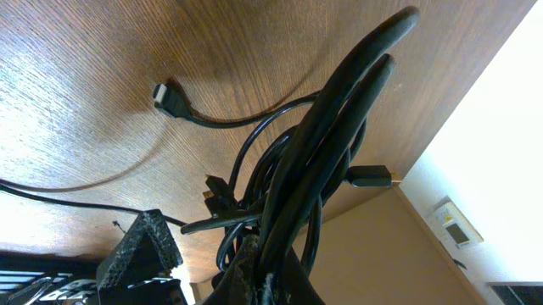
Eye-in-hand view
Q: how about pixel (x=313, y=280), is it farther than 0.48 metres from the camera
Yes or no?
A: yes
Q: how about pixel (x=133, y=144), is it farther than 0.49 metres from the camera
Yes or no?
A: no
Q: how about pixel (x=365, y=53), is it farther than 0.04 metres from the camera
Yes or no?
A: yes
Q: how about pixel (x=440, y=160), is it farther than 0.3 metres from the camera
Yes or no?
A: yes
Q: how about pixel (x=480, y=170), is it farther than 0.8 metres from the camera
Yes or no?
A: no
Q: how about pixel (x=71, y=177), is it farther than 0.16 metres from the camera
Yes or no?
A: yes
